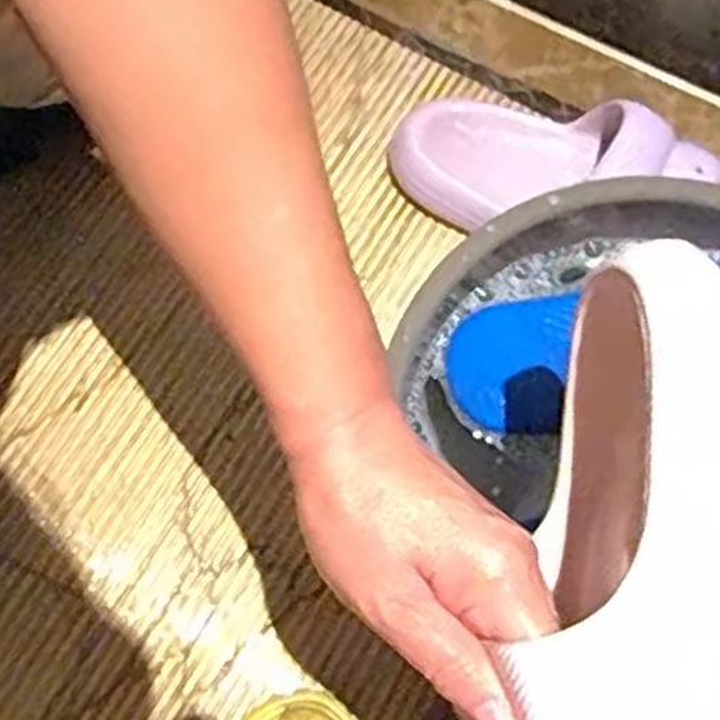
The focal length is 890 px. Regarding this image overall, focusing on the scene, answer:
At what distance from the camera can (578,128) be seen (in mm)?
664

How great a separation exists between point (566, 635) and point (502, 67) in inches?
21.98

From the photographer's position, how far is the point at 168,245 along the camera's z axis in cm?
31.7

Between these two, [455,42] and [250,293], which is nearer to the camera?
[250,293]

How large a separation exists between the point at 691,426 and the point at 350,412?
109 mm

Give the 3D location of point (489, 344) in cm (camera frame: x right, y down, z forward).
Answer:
(6.6, -0.8, 47.1)

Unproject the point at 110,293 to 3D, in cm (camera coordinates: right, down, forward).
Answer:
(-17.5, -4.6, 61.6)

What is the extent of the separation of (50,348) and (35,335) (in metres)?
0.01

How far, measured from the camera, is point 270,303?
312mm

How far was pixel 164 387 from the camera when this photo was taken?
0.60 meters

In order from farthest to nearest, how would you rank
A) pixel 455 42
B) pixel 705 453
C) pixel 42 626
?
pixel 455 42, pixel 42 626, pixel 705 453

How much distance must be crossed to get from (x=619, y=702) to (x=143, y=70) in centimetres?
25.3

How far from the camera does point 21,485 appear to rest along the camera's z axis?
565 millimetres

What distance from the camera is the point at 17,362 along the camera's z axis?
0.60 meters

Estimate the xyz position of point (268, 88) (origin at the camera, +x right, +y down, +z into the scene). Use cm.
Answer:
(-3.0, -8.8, 29.8)

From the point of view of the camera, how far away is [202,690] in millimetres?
525

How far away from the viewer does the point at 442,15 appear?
76.0 cm

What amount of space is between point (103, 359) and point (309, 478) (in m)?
0.33

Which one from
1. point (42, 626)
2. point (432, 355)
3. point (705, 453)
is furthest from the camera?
point (42, 626)

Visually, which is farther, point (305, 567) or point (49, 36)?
point (305, 567)

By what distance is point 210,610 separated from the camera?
548mm

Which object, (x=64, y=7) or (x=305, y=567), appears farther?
(x=305, y=567)

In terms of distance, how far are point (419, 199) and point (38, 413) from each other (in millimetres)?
307
